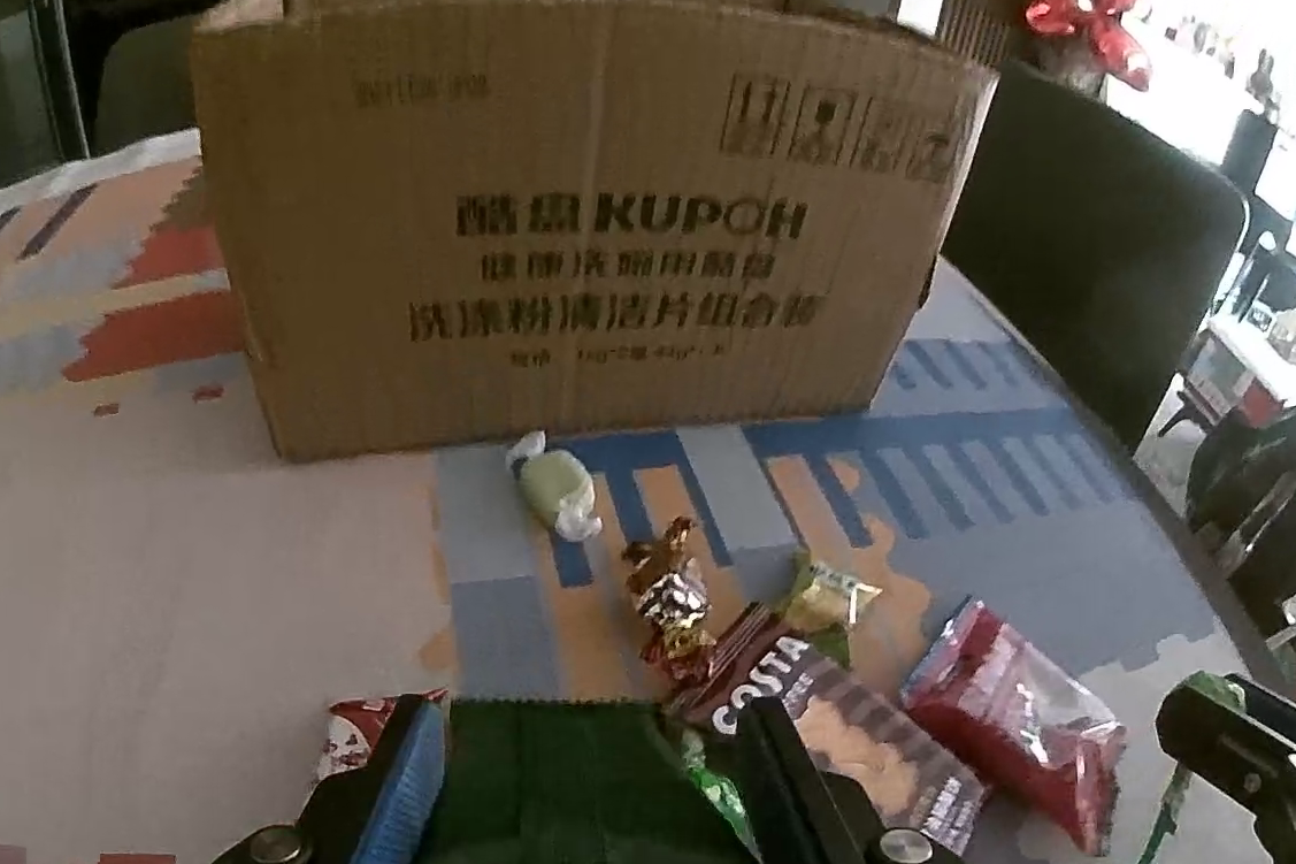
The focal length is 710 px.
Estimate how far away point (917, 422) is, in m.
0.277
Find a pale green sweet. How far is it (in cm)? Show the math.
Pixel: (558, 488)
Opposite edges: (530, 510), (583, 464)
Span in the image = sqrt((583 - 530)^2 + (510 - 464)^2) = 70 px
Real span ≈ 2.3 cm
Depth = focal length * real span / span in the image = 710 * 2.3 / 70 = 23.3 cm
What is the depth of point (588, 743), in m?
0.113
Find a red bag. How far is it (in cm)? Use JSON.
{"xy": [1018, 729], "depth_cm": 16.6}
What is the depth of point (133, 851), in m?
0.143
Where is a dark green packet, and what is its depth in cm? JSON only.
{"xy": [575, 787], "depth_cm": 10.3}
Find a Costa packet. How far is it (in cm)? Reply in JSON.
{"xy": [840, 735], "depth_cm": 16.8}
